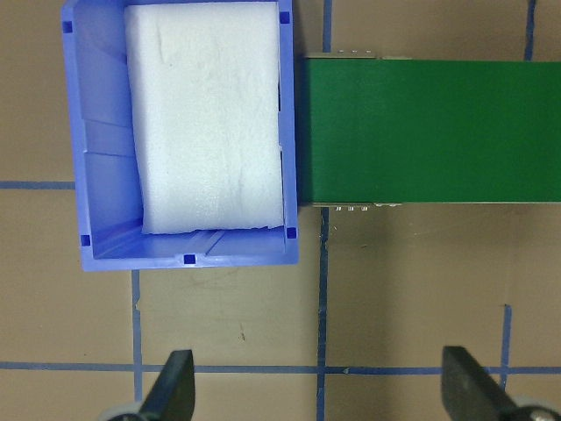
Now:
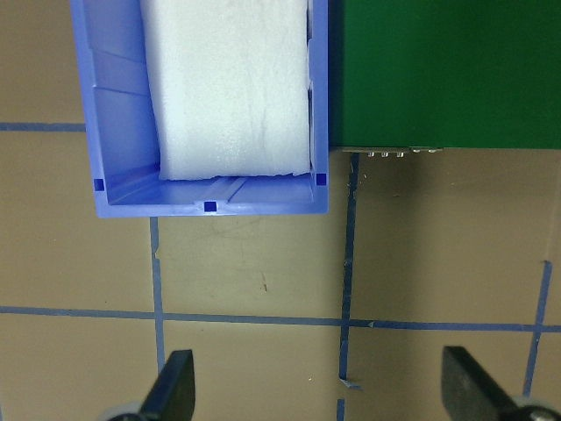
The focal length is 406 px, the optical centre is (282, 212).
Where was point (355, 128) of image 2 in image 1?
[323, 186]
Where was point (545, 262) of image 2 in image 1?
[505, 306]
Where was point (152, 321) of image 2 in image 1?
[131, 373]
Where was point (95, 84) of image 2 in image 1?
[86, 150]
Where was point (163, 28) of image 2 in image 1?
[149, 98]
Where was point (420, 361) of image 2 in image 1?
[395, 407]
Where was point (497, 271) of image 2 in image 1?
[462, 315]
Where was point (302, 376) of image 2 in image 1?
out of view
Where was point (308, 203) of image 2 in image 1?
[280, 254]
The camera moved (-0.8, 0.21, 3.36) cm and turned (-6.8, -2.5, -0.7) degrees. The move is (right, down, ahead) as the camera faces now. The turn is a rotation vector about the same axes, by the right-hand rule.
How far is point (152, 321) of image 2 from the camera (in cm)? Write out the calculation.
Match in image 1: (131, 373)
Lens distortion: small
With the camera's turn undone = (131, 373) rotated by (6.8, 2.5, 0.7) degrees = (155, 316)
Shift in y = 316 − 321 = -5 px, too small to triangulate
Depth ≈ 53.2 cm
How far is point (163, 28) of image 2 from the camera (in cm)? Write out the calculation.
Match in image 1: (149, 98)
Lens distortion: small
With the camera's turn undone = (149, 98) rotated by (6.8, 2.5, 0.7) degrees = (165, 44)
Shift in y = 44 − 28 = 16 px
Pixels from centre = 44 − 212 = -168 px
Depth = (focal length × move down − pixels from centre × move ahead) ÷ shift = (406 × 0.21 − (-168) × 3.36) ÷ 16 = (85.26 − (-564.48)) ÷ 16 = 649.74 ÷ 16 = 40.6 cm
